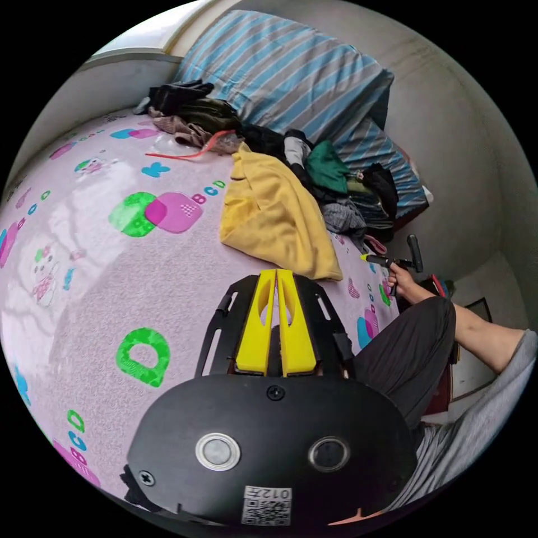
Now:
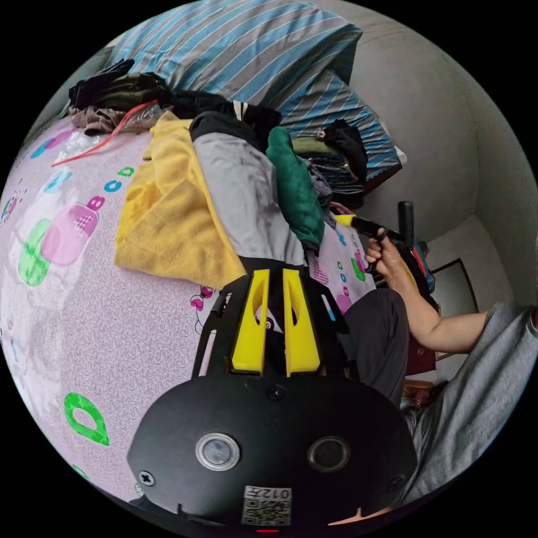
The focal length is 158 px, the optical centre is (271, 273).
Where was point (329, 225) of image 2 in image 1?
[362, 254]
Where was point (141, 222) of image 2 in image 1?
[251, 219]
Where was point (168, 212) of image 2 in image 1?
[268, 218]
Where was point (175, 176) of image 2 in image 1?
[267, 196]
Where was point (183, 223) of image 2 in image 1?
[275, 227]
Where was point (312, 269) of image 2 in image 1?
[349, 284]
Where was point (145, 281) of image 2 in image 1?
[242, 259]
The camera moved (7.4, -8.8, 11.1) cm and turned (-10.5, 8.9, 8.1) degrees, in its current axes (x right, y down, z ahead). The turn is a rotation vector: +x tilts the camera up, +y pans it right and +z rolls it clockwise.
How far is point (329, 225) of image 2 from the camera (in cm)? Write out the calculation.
Match in image 1: (362, 254)
Lens distortion: too large to triangulate
Depth by eye ≈ 73.5 cm
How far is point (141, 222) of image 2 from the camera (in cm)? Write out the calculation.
Match in image 1: (251, 219)
Lens distortion: too large to triangulate
Depth by eye ≈ 17.6 cm
